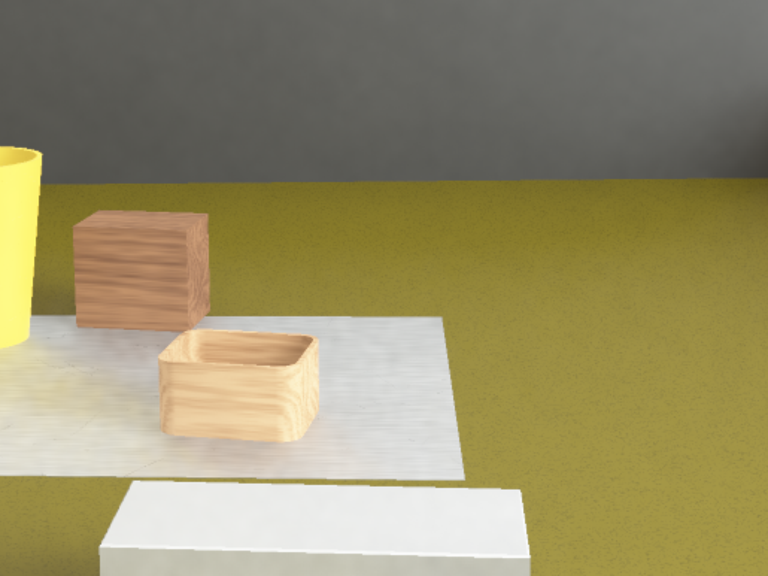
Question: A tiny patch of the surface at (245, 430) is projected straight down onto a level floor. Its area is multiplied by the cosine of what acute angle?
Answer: Approximately 90°

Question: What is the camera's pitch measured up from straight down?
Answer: Approximately 76°

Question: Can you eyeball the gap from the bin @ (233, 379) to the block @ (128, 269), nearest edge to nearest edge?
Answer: Approximately 12.8 cm

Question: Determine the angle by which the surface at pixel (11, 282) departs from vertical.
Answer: Approximately 7°

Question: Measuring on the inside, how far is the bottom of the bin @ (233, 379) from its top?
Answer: Approximately 3.5 cm

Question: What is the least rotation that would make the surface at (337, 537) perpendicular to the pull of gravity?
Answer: Approximately 0°

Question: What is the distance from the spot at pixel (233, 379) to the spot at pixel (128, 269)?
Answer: Approximately 21.3 cm

